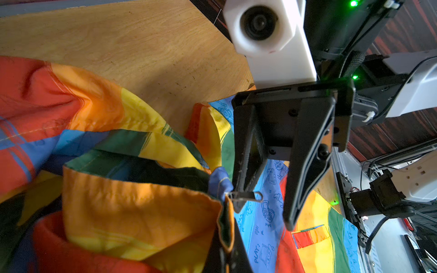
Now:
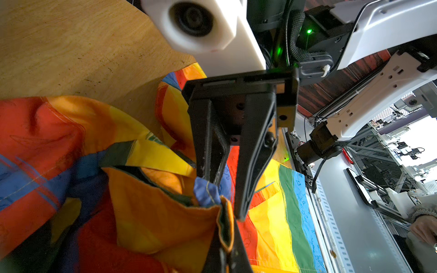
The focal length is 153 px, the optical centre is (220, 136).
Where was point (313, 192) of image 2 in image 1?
[367, 252]
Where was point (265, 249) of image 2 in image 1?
out of view
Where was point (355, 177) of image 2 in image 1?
[416, 249]
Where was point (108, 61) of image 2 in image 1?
[193, 70]
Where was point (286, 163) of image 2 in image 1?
[335, 206]
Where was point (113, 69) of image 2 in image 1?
[196, 78]
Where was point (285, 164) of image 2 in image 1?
[335, 207]
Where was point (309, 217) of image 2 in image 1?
out of view
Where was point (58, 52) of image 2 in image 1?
[162, 58]
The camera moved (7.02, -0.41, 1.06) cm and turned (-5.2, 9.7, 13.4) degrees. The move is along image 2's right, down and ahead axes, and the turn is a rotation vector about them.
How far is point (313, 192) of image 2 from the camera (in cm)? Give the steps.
Same point in image 1: (367, 252)
Lens distortion: small, but non-square pixels can throw off triangulation
Depth: about 45.4 cm
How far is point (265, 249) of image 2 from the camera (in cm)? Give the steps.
Same point in image 1: out of view, so can't triangulate
Depth: about 27.4 cm
